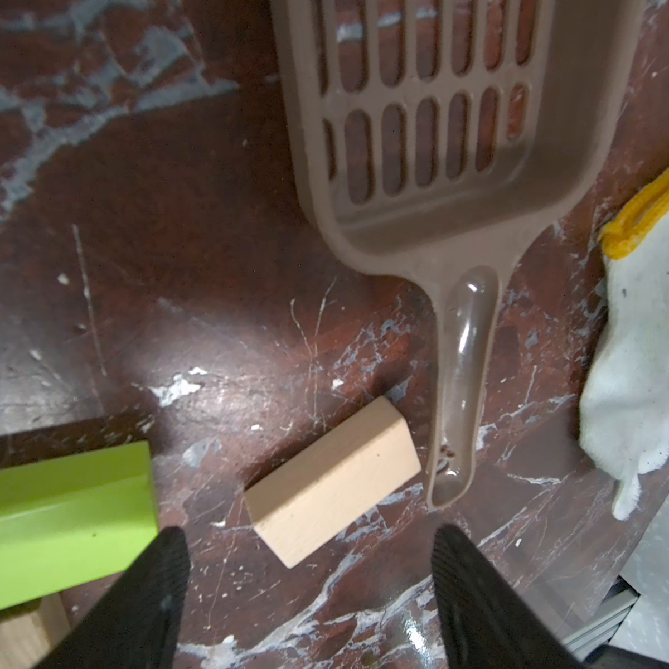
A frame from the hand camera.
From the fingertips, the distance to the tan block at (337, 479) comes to 3.0 cm.
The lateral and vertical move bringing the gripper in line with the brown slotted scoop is 3.6 cm to the right and 7.4 cm up.
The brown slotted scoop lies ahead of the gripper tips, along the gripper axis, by 5.5 cm.
